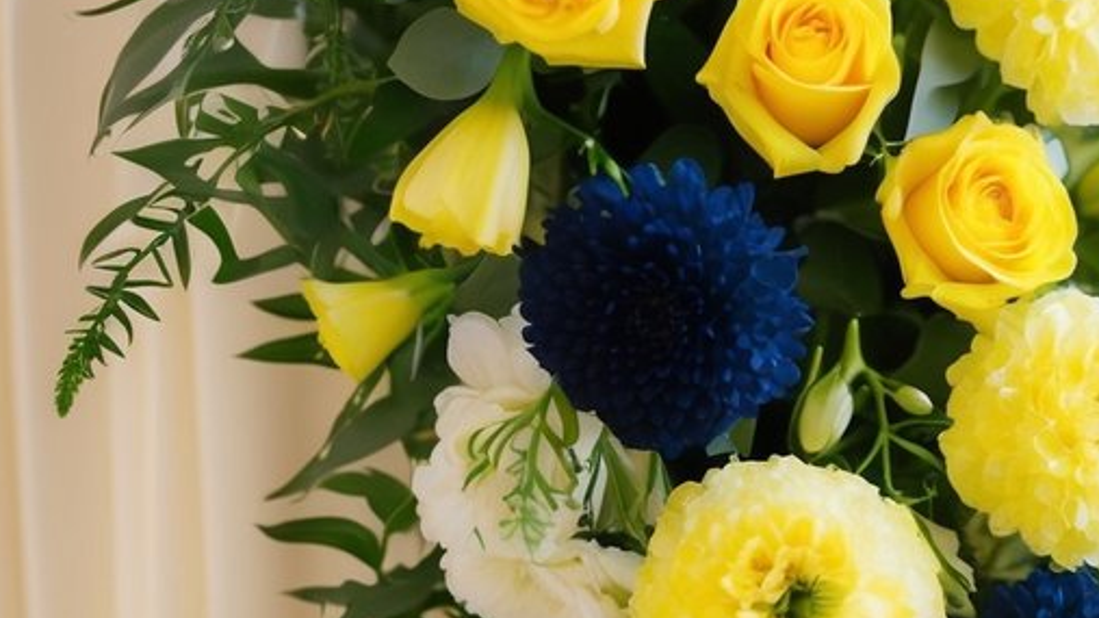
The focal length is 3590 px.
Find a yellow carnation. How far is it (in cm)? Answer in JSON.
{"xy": [787, 606], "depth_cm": 88.6}
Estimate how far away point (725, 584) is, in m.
0.880
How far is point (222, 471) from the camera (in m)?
1.052
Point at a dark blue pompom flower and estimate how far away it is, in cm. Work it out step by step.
Location: (666, 309)
Edges: (553, 213), (774, 397)
Apparent span = sqrt((774 - 553)^2 + (397 - 213)^2) = 288 px
Physical span: about 7.1 cm
Depth = focal length * physical span / apparent span = 3590 * 7.1 / 288 = 88.5 cm
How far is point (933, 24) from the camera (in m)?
0.979
